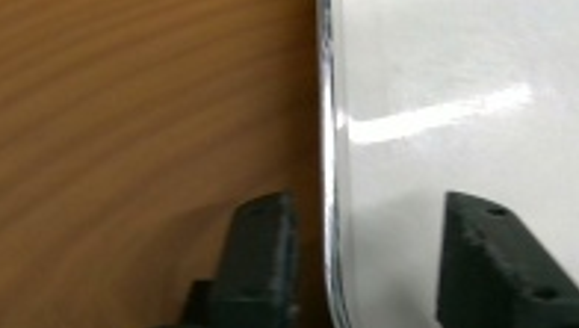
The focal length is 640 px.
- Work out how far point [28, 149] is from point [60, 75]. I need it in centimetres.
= 1.6
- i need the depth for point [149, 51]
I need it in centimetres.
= 12.8
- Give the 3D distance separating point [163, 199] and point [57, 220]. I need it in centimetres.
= 1.8
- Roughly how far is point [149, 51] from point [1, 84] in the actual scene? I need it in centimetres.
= 2.8
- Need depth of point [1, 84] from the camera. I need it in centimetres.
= 11.9
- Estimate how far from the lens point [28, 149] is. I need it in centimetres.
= 11.5
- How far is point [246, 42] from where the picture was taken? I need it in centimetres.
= 13.3
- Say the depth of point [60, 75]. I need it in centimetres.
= 12.2
